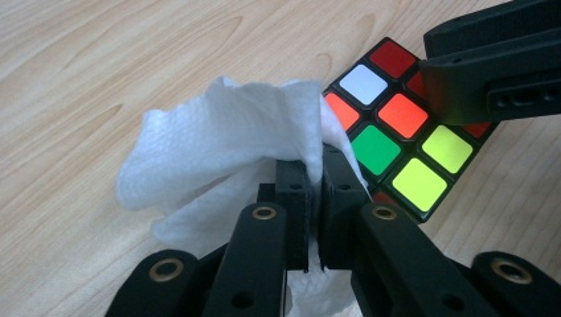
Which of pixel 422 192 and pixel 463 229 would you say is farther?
pixel 463 229

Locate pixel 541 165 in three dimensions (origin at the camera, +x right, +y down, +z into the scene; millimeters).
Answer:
(148, 4, 162)

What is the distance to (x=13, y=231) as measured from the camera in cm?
13.8

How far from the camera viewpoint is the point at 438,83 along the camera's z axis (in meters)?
0.096

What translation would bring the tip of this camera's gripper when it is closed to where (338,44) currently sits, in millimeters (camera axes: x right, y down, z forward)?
(28, -83, 75)

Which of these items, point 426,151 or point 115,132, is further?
point 115,132

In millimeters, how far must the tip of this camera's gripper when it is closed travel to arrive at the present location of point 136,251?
89

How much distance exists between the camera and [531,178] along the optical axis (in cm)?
15.8

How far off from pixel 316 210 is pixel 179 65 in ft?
0.472

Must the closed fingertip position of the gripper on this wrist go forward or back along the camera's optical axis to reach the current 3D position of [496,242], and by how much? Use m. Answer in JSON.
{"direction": "forward", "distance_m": 0.031}

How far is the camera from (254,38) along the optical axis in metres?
0.188

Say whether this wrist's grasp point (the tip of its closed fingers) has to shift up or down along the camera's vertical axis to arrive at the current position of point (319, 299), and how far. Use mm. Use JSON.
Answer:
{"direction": "down", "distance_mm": 39}

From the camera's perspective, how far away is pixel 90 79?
17.2 cm

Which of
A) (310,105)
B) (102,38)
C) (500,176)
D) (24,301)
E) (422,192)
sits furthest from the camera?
(102,38)

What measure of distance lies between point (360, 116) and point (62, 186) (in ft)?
0.492

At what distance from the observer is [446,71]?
9.2 centimetres

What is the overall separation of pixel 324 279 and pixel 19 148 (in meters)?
0.173

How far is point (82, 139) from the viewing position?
157 mm

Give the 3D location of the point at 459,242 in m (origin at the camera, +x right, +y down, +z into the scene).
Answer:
(0.090, 0.042, 0.143)

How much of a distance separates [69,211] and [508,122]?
249mm

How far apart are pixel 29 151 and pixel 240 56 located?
12.9cm

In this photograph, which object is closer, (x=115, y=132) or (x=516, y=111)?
(x=516, y=111)

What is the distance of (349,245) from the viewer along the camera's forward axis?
68 millimetres

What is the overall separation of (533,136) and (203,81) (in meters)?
0.200

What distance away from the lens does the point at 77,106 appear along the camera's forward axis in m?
0.165

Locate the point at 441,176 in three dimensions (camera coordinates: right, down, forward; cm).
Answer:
(5.4, 0.6, 9.6)

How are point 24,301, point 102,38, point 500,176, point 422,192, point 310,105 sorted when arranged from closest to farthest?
point 310,105 → point 422,192 → point 24,301 → point 500,176 → point 102,38
